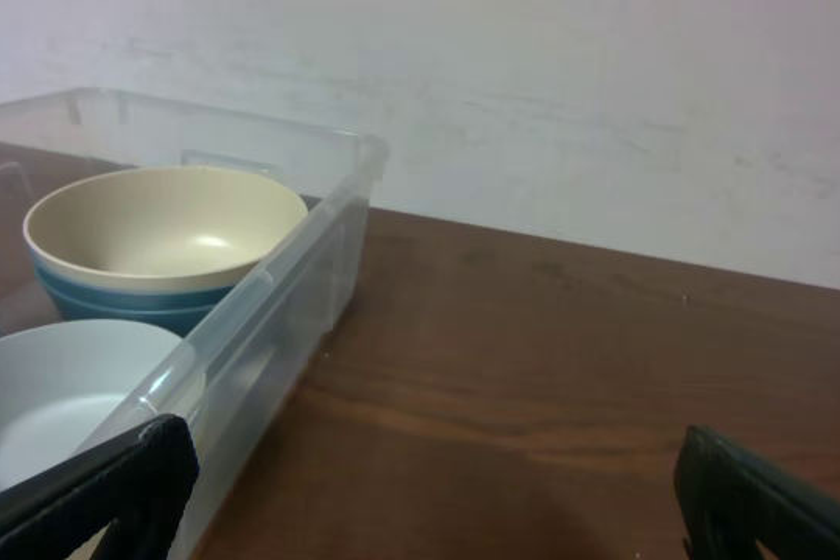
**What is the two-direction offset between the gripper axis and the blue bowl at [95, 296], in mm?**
left 176, then down 47

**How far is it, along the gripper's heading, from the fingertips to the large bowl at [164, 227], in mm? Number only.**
299

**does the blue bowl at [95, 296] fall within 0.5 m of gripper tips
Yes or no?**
Yes

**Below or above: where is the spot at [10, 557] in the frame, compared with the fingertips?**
Below

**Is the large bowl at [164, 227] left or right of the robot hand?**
left

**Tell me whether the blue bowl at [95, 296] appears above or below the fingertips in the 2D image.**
Above

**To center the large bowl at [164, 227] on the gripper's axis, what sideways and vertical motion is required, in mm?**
left 208, then down 56

